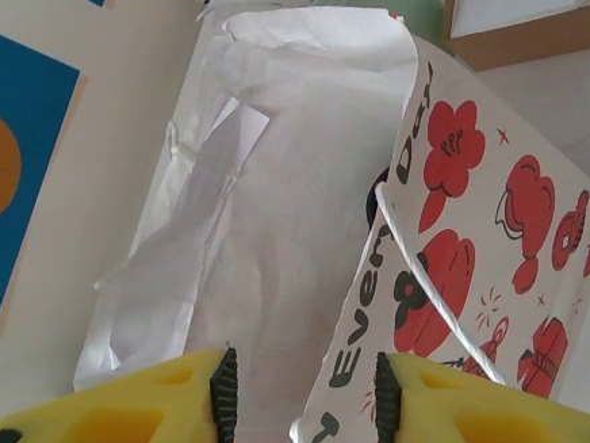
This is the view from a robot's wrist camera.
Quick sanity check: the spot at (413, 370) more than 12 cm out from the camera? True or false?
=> false
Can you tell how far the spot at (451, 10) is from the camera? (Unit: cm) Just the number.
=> 42.4
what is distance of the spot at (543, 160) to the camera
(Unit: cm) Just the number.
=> 25.7
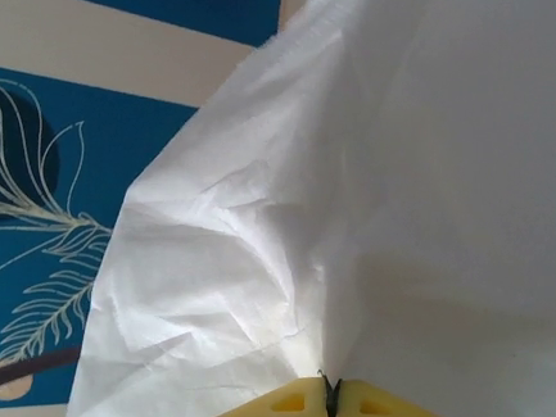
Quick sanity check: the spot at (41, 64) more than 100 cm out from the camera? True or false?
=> false
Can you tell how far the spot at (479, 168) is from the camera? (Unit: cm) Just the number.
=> 16.7
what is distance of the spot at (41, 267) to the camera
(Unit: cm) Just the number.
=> 65.4
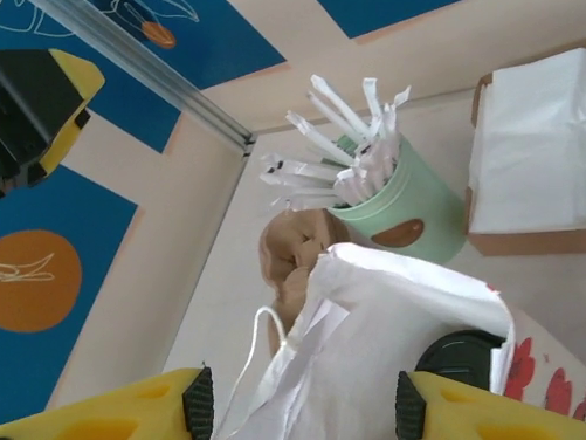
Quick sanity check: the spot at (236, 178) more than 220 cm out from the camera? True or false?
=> false
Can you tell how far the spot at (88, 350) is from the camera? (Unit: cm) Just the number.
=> 78.4
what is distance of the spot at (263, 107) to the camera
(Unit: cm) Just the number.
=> 87.2
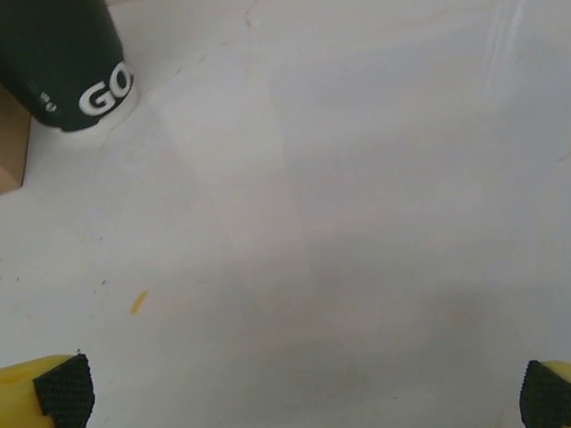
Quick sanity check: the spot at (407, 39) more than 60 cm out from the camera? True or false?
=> false
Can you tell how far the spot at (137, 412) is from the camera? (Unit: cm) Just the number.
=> 16.8
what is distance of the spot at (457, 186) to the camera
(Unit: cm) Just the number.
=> 20.9
